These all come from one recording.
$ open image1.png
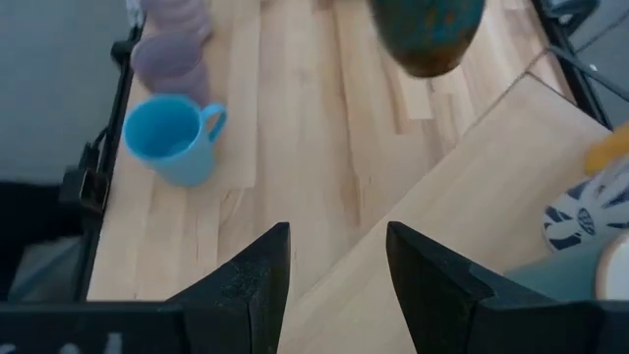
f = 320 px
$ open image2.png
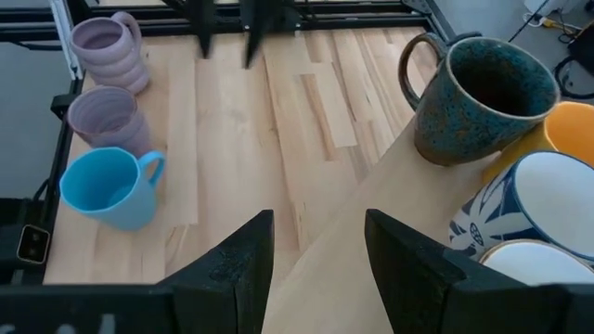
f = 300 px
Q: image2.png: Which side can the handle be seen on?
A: left
